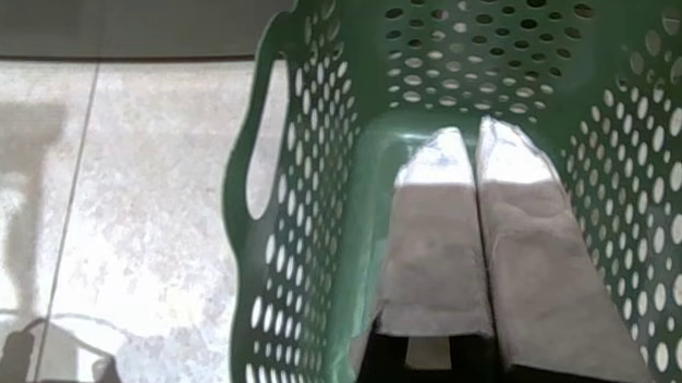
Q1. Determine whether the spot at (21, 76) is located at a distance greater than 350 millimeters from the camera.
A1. Yes.

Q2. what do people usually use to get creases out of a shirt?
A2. A clothes iron or steamer

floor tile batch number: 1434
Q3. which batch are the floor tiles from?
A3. Batch 1434

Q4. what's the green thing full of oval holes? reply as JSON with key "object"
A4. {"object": "plastic laundry basket"}

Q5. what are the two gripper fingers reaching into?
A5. The two fingers are reaching into a green plastic basket.

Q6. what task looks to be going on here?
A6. The gripper seems to be reaching into a basket, maybe to drop something in or take it out.

